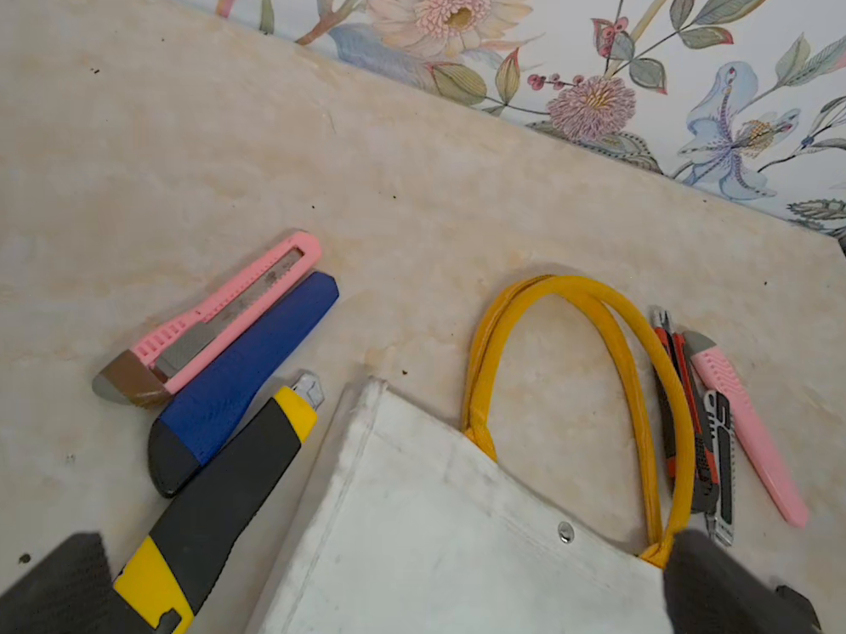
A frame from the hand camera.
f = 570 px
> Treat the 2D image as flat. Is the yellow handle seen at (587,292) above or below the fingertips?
above
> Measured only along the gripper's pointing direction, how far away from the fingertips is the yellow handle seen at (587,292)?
33.3 centimeters
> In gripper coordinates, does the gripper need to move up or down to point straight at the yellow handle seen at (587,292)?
down
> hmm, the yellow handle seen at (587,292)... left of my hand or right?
right
